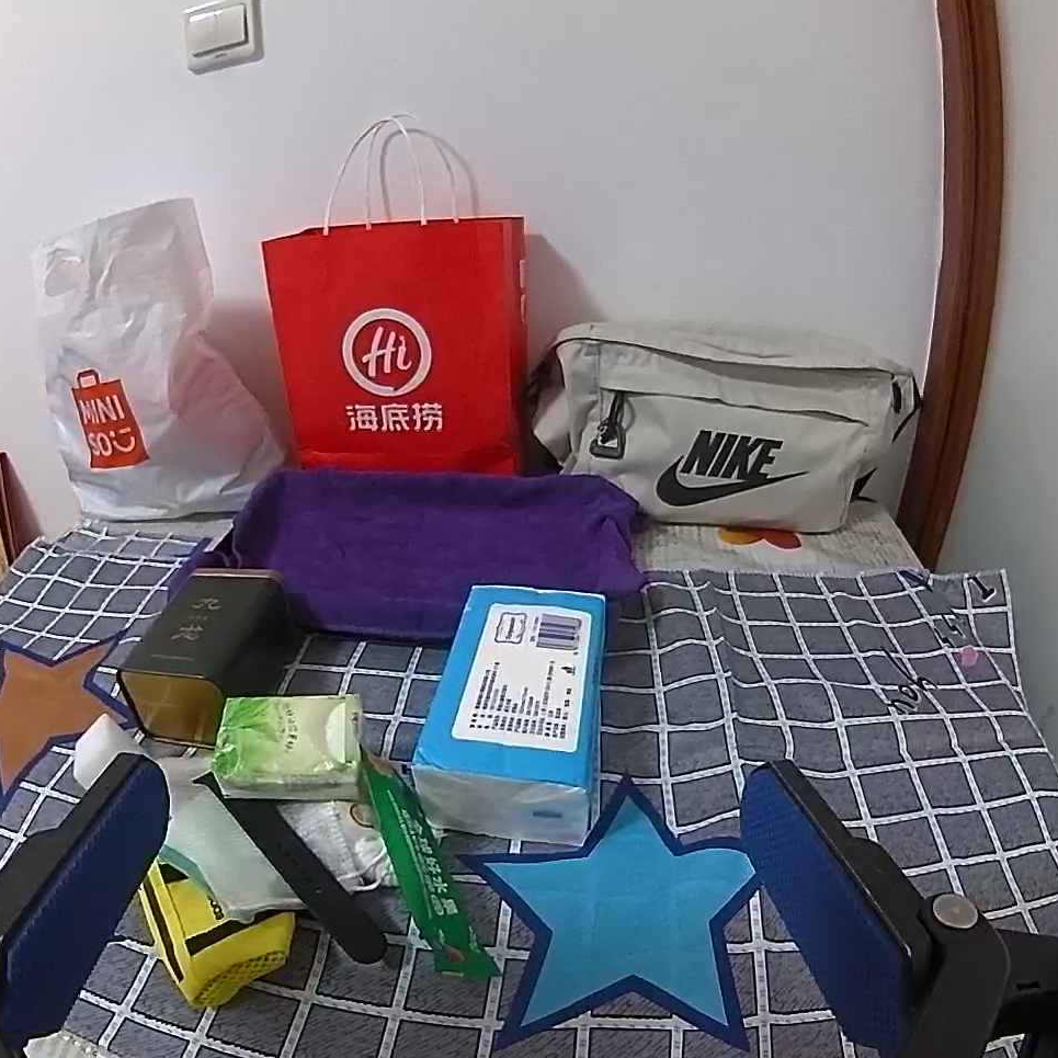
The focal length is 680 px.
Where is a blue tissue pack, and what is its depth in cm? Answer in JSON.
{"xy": [505, 759], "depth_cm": 32.3}
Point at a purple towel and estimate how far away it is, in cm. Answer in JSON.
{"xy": [377, 556], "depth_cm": 59.2}
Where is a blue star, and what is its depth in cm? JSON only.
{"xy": [639, 907], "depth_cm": 29.5}
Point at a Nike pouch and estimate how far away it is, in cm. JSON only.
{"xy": [755, 427], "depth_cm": 55.8}
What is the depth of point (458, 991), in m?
0.270
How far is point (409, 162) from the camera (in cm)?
60.5
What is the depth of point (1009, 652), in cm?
45.0
